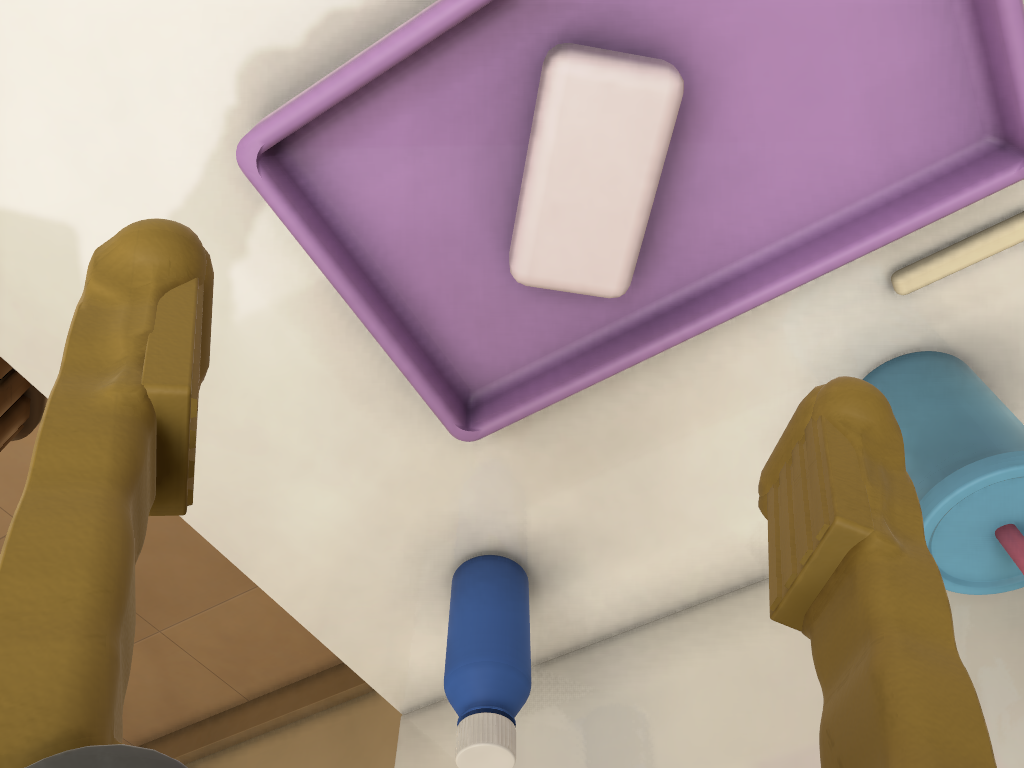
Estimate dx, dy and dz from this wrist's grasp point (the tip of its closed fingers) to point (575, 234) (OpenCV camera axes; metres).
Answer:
(0.024, -0.054, 0.156)

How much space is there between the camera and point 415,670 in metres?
0.489

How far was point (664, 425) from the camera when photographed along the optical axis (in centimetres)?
38.3

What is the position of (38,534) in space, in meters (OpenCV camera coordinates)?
(-0.044, 0.014, 0.072)

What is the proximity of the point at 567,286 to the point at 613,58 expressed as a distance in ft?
0.278

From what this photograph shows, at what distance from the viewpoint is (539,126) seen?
10.74 inches

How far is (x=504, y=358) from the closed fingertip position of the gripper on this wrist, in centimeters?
21.7

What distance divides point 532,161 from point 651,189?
0.045m

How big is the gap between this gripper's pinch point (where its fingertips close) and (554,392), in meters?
0.202

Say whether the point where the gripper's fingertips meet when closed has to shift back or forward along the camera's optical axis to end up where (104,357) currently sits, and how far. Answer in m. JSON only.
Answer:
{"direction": "back", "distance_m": 0.040}

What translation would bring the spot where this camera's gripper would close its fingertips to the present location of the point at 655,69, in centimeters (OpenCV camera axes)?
(4.9, -10.5, 12.7)

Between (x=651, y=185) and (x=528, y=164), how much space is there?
46 millimetres

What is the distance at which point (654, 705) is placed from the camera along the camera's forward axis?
419 mm

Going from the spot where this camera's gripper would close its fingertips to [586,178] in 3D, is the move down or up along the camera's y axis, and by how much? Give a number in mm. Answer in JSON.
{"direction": "up", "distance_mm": 72}

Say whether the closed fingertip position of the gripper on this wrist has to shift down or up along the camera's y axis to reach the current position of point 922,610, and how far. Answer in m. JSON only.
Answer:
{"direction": "down", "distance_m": 0.031}

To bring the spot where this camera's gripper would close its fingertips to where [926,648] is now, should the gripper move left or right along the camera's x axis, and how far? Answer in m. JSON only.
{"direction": "right", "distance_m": 0.049}

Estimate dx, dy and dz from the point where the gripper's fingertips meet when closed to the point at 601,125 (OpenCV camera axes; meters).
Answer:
(0.031, -0.088, 0.134)

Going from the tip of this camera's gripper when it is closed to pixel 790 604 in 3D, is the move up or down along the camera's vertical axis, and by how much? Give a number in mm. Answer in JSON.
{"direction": "down", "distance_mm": 35}

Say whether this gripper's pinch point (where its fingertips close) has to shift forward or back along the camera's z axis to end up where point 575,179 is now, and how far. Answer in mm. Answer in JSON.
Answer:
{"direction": "forward", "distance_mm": 144}

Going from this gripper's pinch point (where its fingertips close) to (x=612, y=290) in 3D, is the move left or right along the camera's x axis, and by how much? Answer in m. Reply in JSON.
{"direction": "right", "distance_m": 0.040}
